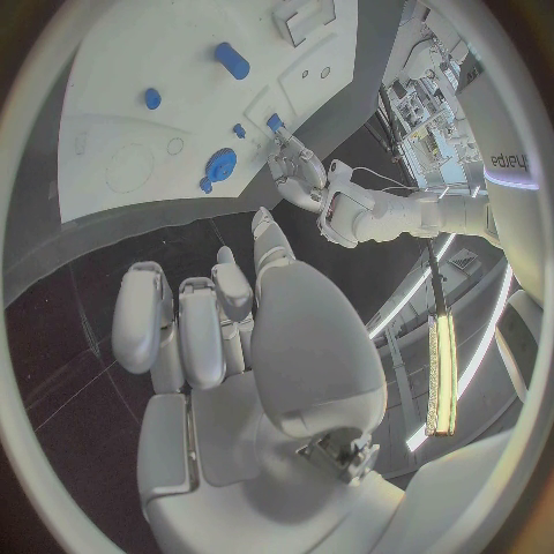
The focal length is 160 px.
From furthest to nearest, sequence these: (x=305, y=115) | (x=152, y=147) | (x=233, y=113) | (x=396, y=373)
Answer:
(x=396, y=373), (x=305, y=115), (x=233, y=113), (x=152, y=147)

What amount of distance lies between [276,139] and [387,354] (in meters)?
3.057

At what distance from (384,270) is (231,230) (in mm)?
1252

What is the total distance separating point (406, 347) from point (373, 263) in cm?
210.1

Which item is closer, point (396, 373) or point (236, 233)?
point (236, 233)

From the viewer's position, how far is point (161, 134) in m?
0.123

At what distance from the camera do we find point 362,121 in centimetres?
45.9

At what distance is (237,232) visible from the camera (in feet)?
3.465

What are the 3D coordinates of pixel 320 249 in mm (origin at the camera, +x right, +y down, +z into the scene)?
(344, -150, 1059)

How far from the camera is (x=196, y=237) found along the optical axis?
819mm

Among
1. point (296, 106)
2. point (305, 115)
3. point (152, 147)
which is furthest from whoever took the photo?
point (305, 115)

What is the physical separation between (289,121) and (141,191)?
11.26 inches

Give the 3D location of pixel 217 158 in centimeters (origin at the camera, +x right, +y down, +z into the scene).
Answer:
(-8.9, -15.6, 22.0)

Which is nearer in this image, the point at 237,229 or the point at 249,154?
the point at 249,154

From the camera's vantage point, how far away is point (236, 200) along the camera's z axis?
43.9 centimetres

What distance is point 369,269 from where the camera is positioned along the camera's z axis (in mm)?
1105

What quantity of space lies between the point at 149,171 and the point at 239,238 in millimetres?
930

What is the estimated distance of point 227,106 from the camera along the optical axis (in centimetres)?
15.7

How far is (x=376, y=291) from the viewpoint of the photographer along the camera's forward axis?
113.1 cm

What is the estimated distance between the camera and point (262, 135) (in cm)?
25.8

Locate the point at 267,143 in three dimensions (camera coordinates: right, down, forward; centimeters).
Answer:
(-0.9, -23.1, 29.2)

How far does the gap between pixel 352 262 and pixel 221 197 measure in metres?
1.047

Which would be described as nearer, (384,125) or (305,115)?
(305,115)
